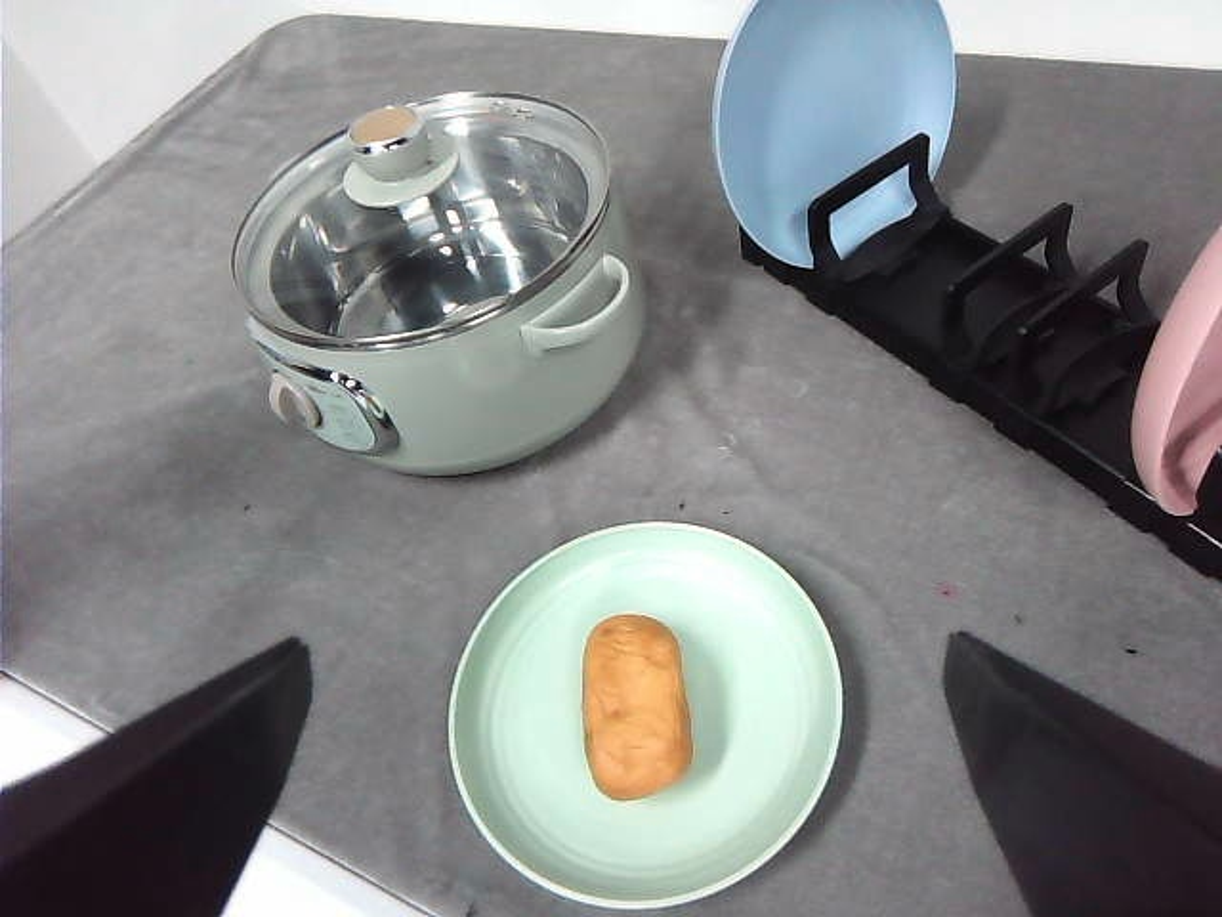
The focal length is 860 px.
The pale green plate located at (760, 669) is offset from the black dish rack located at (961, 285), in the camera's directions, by 0.13 m to the left, 0.21 m down and 0.06 m back.
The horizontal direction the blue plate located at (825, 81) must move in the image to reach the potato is left.
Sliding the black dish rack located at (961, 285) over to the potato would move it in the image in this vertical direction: down.
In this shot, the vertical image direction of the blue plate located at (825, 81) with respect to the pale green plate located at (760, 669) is up.
